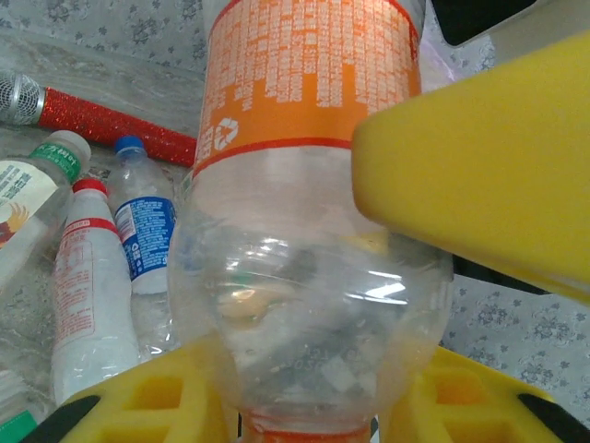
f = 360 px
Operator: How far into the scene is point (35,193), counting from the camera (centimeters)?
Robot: About 27.8 cm
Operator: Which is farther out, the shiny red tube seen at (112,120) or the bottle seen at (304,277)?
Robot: The shiny red tube
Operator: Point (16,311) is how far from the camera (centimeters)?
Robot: About 27.1 cm
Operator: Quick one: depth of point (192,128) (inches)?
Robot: About 21.7 in
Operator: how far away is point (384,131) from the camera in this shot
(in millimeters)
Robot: About 49 mm
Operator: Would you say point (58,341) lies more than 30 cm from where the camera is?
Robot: No
